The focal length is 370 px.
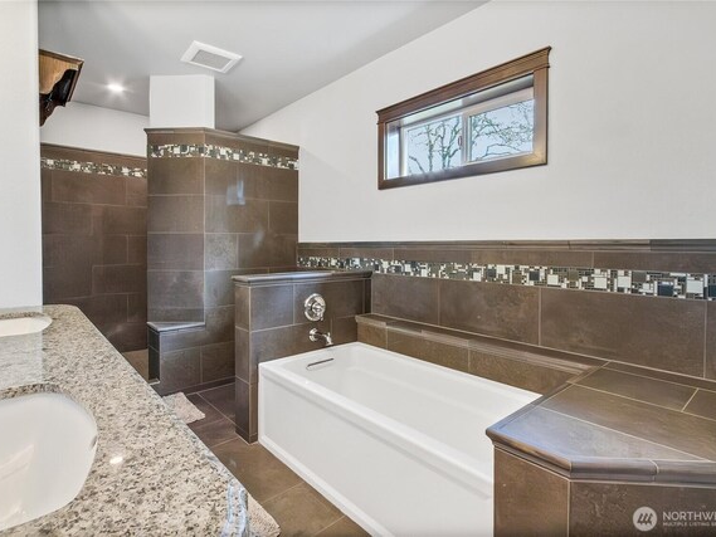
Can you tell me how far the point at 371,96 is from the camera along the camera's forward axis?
9.71ft

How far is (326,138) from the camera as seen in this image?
3369mm

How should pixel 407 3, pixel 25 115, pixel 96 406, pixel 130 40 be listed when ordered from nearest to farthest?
pixel 96 406, pixel 25 115, pixel 407 3, pixel 130 40

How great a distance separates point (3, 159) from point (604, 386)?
2787 millimetres

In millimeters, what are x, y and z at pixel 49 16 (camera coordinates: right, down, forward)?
(-2020, -1647, 2371)

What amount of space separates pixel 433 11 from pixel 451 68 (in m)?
0.35

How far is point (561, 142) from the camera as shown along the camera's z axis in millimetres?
1966

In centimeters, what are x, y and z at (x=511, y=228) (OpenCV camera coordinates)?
(88, -23, 217)

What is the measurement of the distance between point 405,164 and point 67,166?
3.31 m

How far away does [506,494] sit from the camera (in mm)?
1063

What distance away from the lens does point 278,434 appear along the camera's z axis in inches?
85.9

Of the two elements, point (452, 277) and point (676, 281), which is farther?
point (452, 277)

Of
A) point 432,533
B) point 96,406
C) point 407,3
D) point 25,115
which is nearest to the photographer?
point 96,406

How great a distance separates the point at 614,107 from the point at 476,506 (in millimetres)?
1830

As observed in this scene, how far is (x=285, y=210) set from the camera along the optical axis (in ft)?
12.0

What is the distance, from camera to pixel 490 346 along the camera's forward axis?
2086 millimetres

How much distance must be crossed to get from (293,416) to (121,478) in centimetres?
167

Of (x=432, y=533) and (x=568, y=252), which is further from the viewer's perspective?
(x=568, y=252)

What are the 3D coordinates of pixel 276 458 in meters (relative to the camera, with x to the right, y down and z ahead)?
(-0.48, 1.11, 2.16)

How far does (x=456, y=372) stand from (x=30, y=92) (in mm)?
2602

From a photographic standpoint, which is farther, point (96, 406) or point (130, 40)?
point (130, 40)

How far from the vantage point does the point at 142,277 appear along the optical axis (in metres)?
4.05

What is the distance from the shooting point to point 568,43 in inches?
76.0
